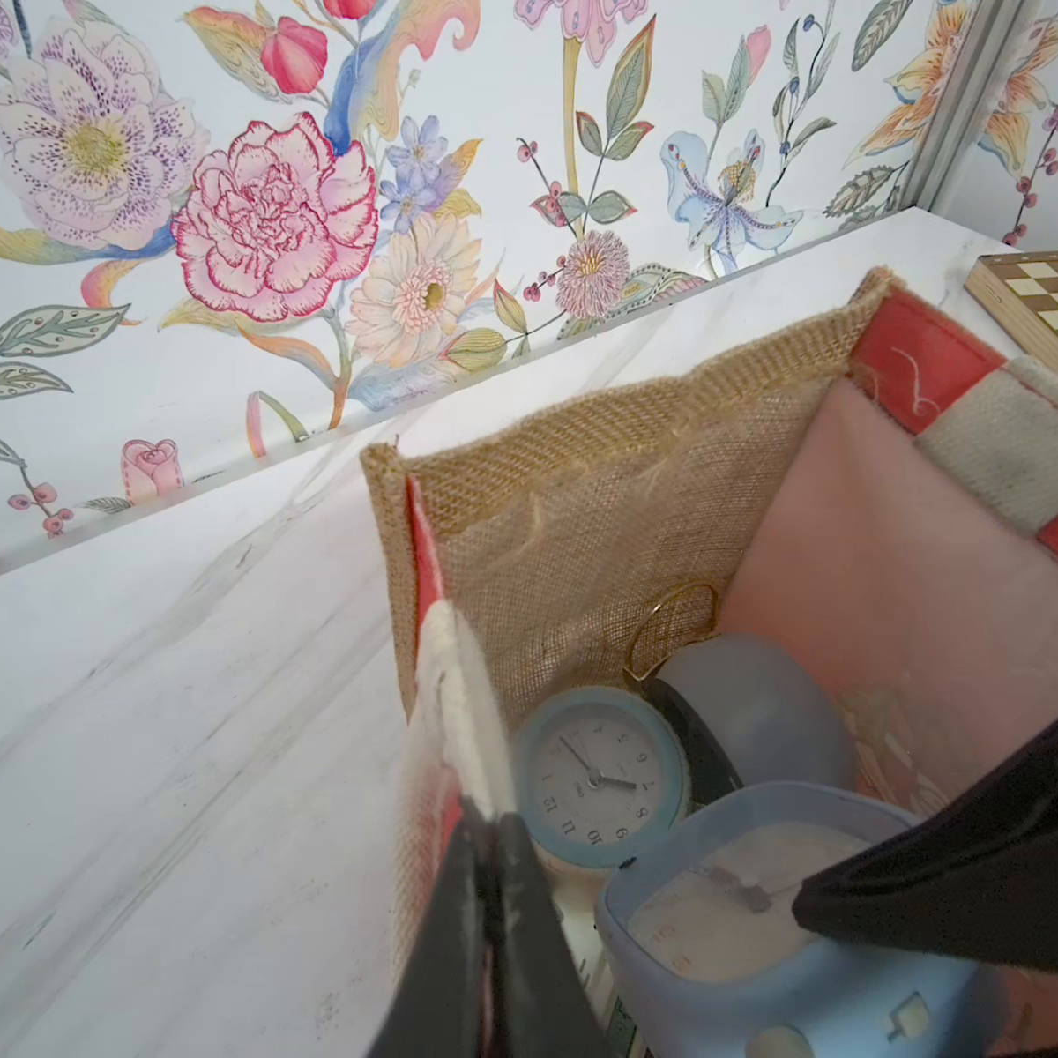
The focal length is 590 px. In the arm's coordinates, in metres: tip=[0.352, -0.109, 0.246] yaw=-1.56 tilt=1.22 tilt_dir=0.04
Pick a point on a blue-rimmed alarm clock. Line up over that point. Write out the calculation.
Blue-rimmed alarm clock: pixel (596, 751)
Where the gripper would land: (530, 1013)
Gap right in the image ~ 0.035 m
Gap up in the image ~ 0.078 m
Image right, in the arm's axes = (cos(yaw), sin(yaw)) = (cos(-1.56), sin(-1.56)) = (0.011, -1.000)
Image up, in the arm's axes = (-sin(yaw), cos(yaw)) = (1.000, 0.011)
Move = gap right * image right + gap up * image up = 0.035 * (0.011, -1.000) + 0.078 * (1.000, 0.011) = (0.078, -0.034) m
New position = tip + move = (0.352, -0.109) + (0.078, -0.034) = (0.430, -0.143) m
Distance to move = sqrt(0.078**2 + (-0.034)**2) = 0.085 m
Lined up already (within 0.02 m)? 0.085 >= 0.02, so no
